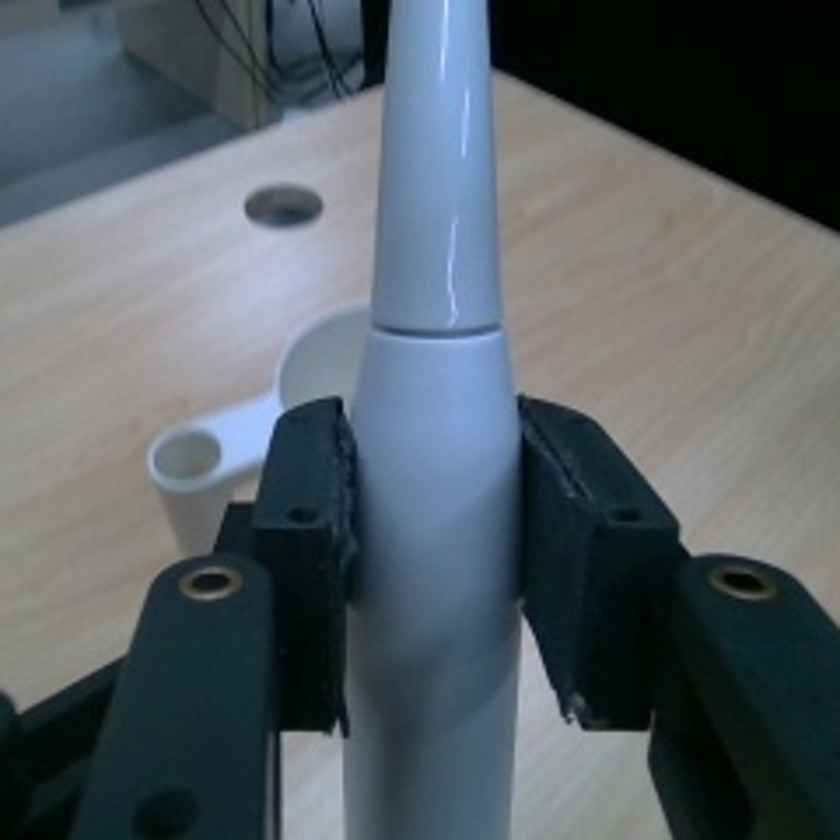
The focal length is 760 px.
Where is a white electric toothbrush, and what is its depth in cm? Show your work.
Location: (435, 589)
Endpoints: (351, 419), (516, 419)
Size in pixels = 516 − 351 = 165 px
Actual size ≈ 2.0 cm
Distance = focal length × actual size ÷ size in pixels = 760 × 2.0 ÷ 165 = 9.2 cm
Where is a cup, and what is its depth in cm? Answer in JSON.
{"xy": [208, 453], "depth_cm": 23.1}
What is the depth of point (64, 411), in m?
0.356
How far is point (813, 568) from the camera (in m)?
0.309
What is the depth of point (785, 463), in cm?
34.6
